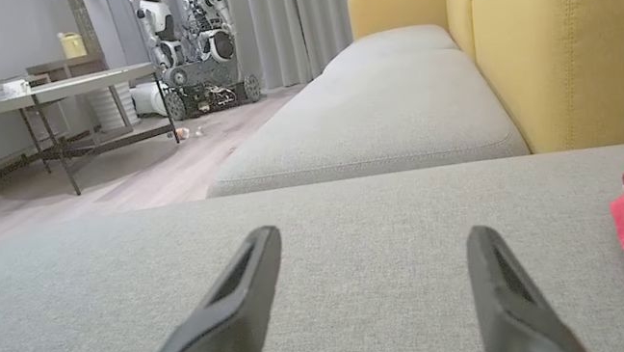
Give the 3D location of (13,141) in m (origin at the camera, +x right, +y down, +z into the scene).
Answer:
(-1.543, -0.176, 2.659)

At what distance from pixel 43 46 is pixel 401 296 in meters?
3.704

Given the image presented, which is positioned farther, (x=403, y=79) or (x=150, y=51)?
(x=150, y=51)

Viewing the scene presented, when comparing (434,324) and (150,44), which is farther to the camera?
(150,44)

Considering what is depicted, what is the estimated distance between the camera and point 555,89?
2.126ft

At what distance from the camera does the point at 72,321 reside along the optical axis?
0.404m

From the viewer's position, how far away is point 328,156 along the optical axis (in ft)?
2.631

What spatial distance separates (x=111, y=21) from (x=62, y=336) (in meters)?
4.274

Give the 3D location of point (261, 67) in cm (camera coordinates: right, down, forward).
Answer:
(-40.7, -89.4, 408.7)

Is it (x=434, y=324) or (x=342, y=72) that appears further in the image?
(x=342, y=72)

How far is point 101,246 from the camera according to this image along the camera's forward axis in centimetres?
54.3

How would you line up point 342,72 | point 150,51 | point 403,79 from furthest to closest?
point 150,51
point 342,72
point 403,79

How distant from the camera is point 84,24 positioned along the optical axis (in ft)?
11.442

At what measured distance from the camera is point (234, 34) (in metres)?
3.755

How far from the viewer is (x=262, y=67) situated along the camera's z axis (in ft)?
13.394

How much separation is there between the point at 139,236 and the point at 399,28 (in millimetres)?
2494

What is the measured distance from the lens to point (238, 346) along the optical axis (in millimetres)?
83

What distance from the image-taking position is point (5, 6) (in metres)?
3.147

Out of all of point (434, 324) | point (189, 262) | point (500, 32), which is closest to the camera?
point (434, 324)

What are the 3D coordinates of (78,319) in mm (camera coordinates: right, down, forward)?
(-190, 118, 405)

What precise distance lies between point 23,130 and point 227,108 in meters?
1.312

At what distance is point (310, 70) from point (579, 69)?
11.547 feet

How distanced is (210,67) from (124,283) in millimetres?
3392
